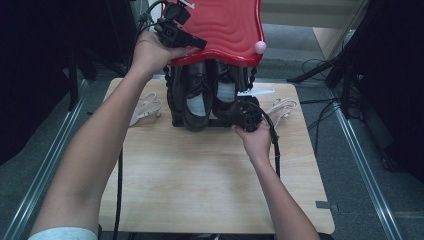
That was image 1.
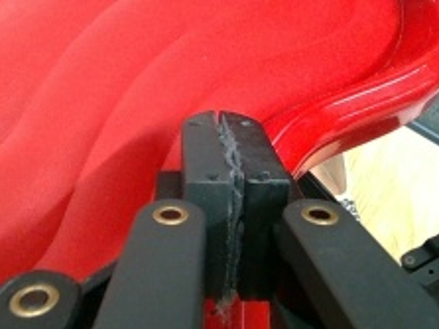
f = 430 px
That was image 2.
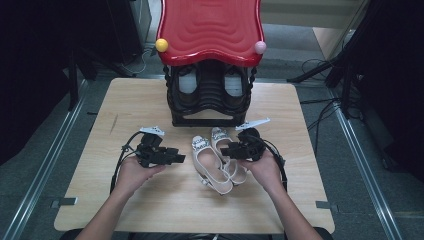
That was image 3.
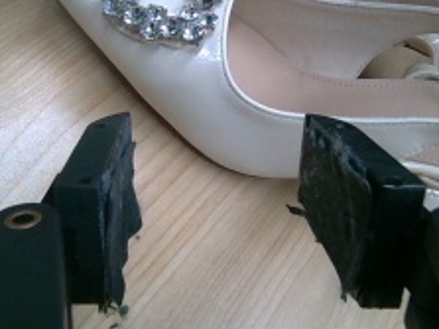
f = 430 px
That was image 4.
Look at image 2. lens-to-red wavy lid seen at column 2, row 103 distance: 13.6 cm
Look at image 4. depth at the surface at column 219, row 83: 15.2 cm
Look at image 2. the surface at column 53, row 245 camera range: 12.8 cm
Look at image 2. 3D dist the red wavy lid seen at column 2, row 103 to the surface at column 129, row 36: 5.0 cm
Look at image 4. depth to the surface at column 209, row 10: 15.1 cm
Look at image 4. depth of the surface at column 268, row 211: 19.1 cm
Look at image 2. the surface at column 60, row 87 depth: 14.2 cm
